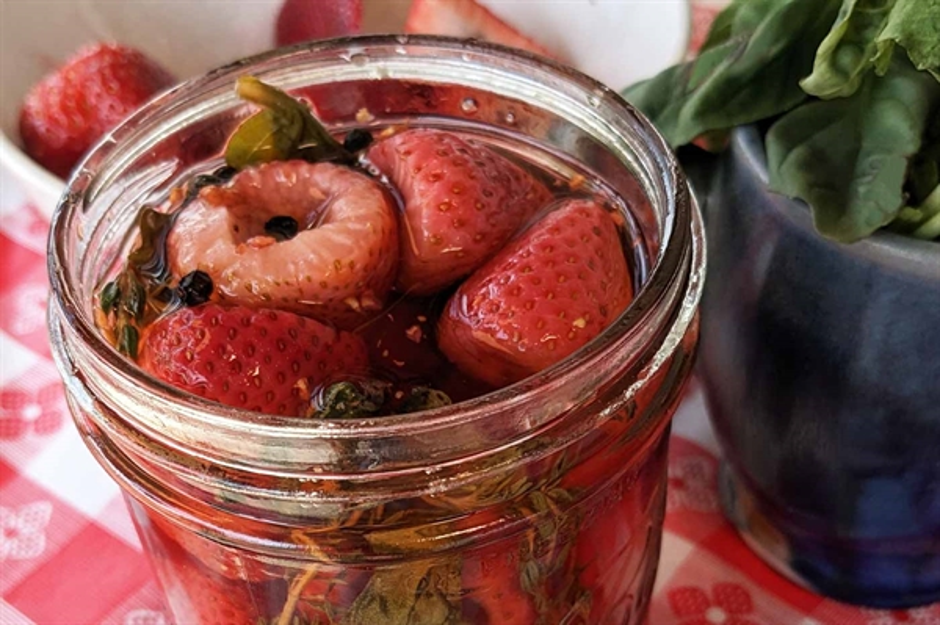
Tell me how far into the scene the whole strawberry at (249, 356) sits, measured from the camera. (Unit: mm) About 205 millimetres from the camera.
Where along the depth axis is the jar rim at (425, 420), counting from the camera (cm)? It's about 18.7 centimetres away.
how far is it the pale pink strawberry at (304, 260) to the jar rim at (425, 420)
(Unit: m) 0.035 metres or so.
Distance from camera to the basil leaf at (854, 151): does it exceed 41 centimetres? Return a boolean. False
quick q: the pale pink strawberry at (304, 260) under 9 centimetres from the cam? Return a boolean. False
